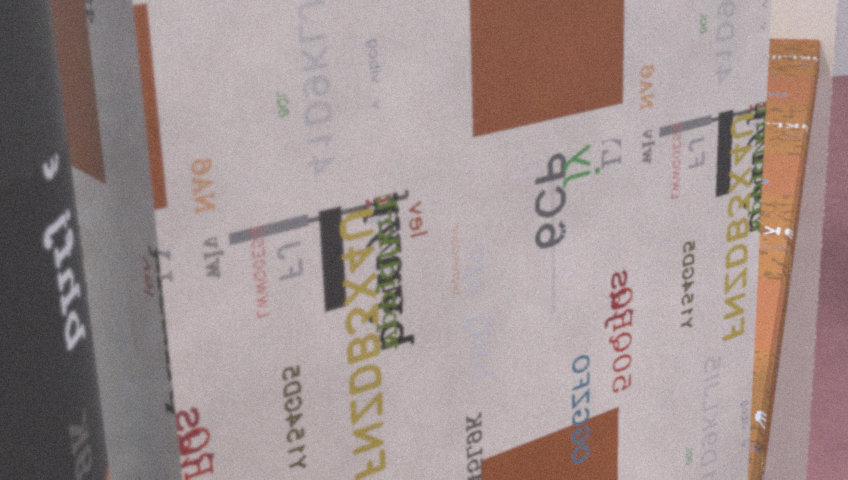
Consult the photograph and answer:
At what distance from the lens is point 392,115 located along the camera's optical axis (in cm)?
26.4

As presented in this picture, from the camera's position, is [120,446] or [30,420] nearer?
[30,420]

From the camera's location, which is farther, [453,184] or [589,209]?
[589,209]

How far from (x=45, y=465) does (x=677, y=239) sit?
6.46 inches

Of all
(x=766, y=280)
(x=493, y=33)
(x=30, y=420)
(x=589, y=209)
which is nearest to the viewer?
(x=30, y=420)

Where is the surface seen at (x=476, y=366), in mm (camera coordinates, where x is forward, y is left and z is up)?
(293, -11, -27)

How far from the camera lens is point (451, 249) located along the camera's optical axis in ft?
0.921

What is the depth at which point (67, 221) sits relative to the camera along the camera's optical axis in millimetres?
216

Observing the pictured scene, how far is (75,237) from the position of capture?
222 millimetres

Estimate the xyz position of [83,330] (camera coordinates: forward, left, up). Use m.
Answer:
(0.224, 0.055, -0.015)

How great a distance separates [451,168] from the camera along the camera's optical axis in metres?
0.275

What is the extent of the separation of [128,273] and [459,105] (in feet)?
0.237

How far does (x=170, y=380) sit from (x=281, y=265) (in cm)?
2.9

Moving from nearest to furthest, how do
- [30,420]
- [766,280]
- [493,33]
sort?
[30,420], [493,33], [766,280]

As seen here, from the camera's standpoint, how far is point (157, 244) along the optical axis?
241 mm

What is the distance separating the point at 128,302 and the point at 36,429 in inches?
2.07

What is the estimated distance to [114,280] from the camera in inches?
10.31

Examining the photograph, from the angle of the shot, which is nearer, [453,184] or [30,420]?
[30,420]

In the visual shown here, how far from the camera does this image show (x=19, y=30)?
198 millimetres

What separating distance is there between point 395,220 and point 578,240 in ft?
0.166

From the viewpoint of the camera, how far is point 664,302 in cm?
32.4

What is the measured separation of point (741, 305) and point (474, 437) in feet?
0.278

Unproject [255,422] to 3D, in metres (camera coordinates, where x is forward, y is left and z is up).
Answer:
(0.263, 0.032, -0.035)
